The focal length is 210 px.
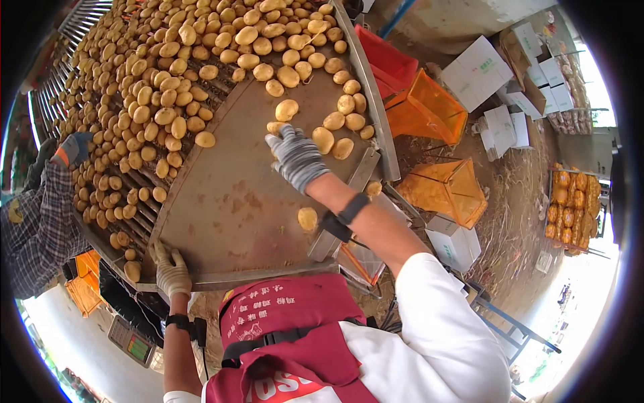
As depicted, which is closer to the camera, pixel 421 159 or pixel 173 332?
pixel 173 332

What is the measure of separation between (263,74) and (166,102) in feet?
0.75

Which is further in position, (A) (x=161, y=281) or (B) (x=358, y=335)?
(A) (x=161, y=281)

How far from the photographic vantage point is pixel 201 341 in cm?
30.2

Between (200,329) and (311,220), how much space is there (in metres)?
0.35

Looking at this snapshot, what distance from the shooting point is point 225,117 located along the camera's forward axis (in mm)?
412

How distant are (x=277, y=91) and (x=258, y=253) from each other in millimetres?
381

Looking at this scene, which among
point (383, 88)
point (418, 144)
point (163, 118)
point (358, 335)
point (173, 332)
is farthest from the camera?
point (418, 144)

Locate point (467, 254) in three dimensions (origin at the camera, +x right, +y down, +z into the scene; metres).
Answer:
(1.048, 0.374, 1.069)

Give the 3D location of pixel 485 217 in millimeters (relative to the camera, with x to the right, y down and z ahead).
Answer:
(1510, 156, 1326)

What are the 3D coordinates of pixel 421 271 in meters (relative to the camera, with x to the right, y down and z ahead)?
(0.157, 0.104, 0.256)

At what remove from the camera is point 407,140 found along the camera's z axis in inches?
47.18

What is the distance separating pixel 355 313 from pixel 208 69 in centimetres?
60.7

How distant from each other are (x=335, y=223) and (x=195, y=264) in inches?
14.30

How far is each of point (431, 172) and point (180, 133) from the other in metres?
1.11

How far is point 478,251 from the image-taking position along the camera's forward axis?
41.85 inches

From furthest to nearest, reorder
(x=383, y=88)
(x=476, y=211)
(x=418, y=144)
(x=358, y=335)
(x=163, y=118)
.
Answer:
(x=418, y=144) → (x=476, y=211) → (x=383, y=88) → (x=163, y=118) → (x=358, y=335)

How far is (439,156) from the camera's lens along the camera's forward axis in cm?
125.8

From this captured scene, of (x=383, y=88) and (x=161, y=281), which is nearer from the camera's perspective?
(x=161, y=281)

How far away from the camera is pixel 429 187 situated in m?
1.01

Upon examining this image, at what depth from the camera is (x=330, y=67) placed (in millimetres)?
419

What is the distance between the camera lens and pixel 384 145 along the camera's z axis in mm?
460

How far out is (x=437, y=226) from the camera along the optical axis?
3.796 feet
